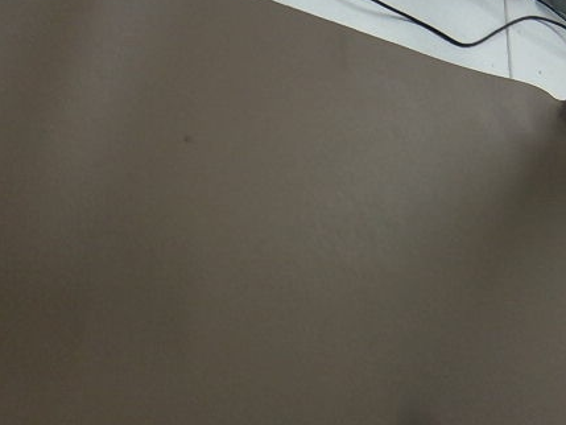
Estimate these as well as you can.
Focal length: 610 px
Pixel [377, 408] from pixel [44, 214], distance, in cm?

Close to 17.2 centimeters.

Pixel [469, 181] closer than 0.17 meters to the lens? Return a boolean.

false

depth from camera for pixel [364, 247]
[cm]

It's 31.7 centimeters away.

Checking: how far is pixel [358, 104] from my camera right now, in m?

I'd estimate 0.358 meters.

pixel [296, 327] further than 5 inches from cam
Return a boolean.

true

